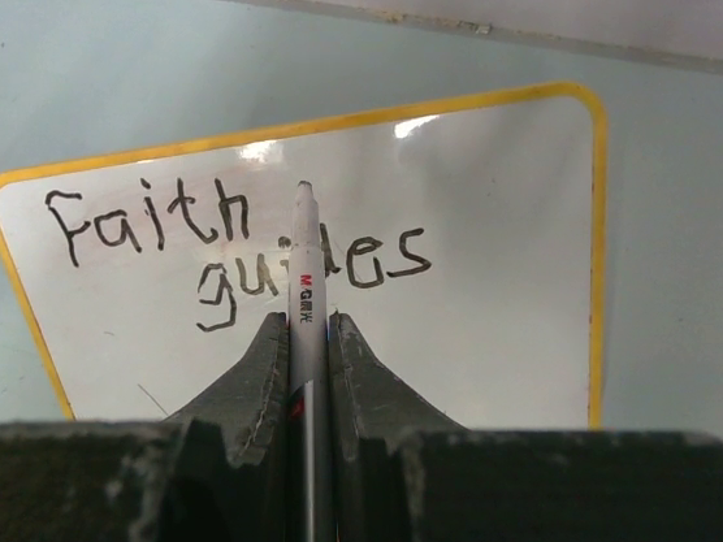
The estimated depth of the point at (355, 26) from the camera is 20.8 inches.
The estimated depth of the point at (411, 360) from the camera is 11.6 inches.
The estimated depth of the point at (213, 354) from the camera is 11.6 inches.
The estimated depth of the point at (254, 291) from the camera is 11.0 inches.
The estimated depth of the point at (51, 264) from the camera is 10.8 inches.
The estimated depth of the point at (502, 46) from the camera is 19.5 inches.
